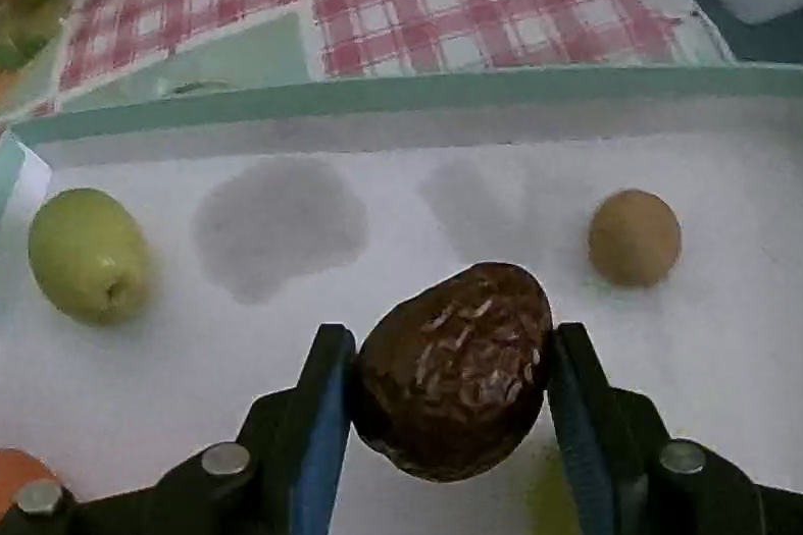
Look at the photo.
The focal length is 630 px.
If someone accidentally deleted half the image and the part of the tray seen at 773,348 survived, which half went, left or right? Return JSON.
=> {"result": "left"}
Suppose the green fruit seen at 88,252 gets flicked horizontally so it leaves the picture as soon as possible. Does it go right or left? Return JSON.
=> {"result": "left"}
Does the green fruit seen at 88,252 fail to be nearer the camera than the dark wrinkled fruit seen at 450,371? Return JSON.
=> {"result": "yes"}
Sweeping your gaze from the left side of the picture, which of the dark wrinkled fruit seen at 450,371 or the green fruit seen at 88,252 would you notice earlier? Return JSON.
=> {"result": "the green fruit"}
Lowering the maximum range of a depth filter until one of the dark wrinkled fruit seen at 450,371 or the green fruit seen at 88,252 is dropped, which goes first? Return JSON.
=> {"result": "the green fruit"}
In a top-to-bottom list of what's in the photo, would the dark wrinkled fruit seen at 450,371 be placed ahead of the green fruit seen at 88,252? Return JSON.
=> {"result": "no"}
